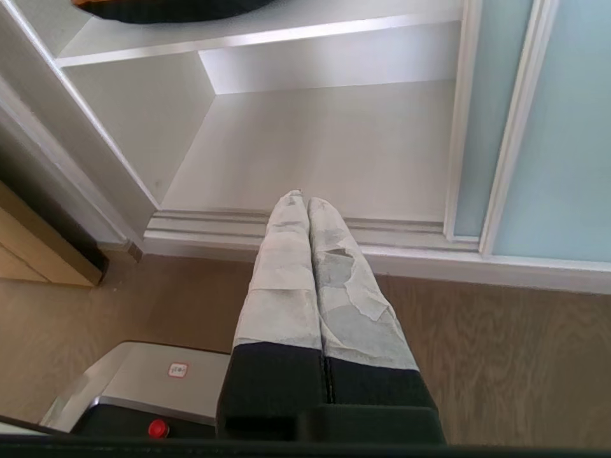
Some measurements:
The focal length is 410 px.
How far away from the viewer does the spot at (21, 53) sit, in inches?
27.9 in
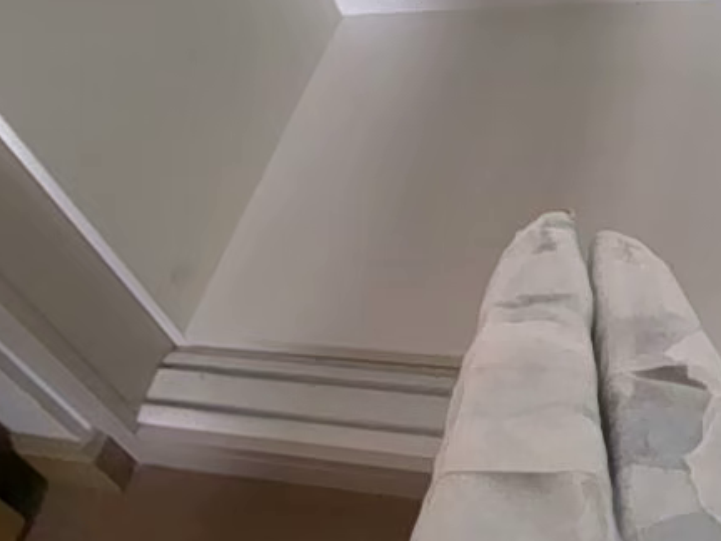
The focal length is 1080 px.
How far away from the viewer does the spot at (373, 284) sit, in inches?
41.0 in
